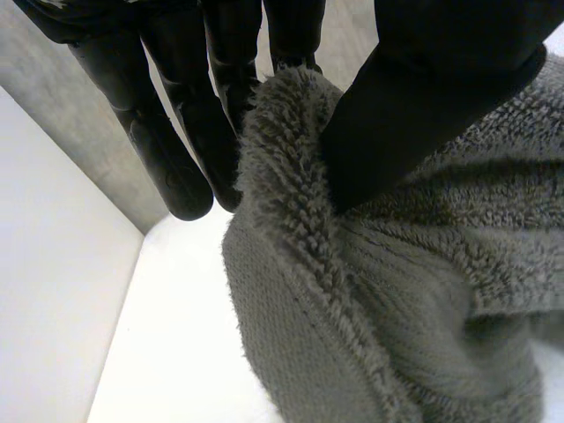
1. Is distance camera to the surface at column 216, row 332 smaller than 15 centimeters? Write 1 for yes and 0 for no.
0
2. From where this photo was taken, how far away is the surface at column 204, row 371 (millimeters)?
~298 millimeters.
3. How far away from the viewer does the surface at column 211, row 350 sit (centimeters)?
~31.6 centimeters.
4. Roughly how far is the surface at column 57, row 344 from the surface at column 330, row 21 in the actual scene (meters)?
~0.652 meters.
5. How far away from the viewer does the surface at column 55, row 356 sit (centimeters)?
~35.8 centimeters.
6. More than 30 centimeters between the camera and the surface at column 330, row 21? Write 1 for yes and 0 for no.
1
